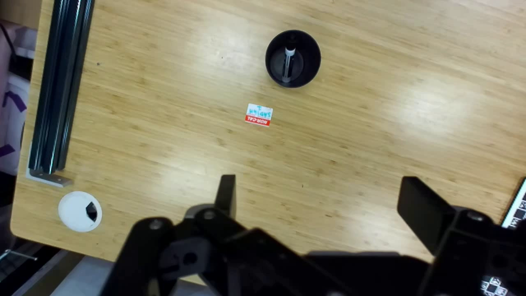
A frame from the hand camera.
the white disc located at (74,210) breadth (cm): 9.6
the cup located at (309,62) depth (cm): 53.7
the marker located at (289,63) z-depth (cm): 53.4
